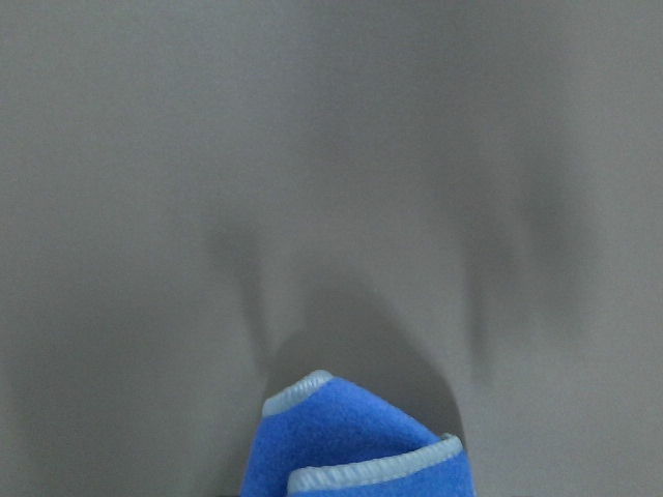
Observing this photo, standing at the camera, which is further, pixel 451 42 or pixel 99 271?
pixel 99 271

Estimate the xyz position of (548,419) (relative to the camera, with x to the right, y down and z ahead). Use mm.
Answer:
(88, 70, 195)

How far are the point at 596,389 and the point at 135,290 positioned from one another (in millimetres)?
191

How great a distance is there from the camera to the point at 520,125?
179mm

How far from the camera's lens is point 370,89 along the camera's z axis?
0.18m

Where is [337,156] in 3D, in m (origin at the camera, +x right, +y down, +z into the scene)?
(0.002, -0.035, 0.185)

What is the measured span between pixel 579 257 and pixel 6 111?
0.762 feet

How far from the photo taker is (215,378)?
201 mm

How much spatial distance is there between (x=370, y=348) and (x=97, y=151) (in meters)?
0.13

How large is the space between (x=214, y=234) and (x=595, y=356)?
0.521 feet

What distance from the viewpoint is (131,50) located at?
184 mm

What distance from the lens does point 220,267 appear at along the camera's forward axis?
0.635 feet

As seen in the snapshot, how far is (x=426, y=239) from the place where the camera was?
18.7 centimetres

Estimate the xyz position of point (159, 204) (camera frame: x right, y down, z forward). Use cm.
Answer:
(-6.9, -1.7, 19.1)

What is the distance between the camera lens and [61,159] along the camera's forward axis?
0.19 meters

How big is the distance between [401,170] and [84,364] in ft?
0.51

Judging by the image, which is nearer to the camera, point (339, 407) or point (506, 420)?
point (339, 407)

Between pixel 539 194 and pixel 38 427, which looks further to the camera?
pixel 38 427

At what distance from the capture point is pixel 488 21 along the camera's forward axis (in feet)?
0.57

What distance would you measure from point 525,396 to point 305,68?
15.6 centimetres

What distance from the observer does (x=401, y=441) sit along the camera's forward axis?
177mm
